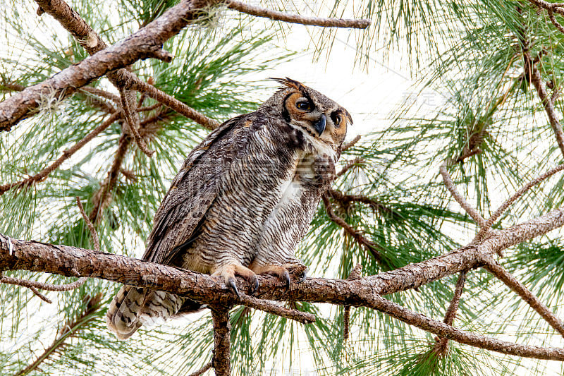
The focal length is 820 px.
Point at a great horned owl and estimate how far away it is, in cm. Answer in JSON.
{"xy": [241, 201], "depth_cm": 118.3}
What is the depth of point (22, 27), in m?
1.347
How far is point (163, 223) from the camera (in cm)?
121.6
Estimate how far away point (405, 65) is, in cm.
125.8
